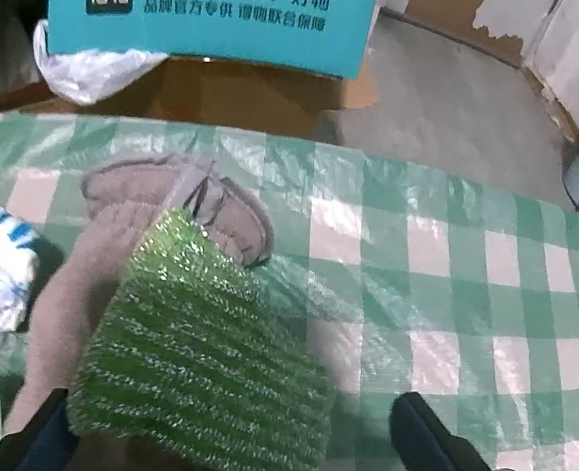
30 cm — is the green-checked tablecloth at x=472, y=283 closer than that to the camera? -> Yes
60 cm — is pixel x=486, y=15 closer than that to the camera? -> No
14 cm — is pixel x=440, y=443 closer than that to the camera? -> Yes
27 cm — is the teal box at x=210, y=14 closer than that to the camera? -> No
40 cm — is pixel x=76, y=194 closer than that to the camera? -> Yes
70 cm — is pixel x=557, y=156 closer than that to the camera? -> No
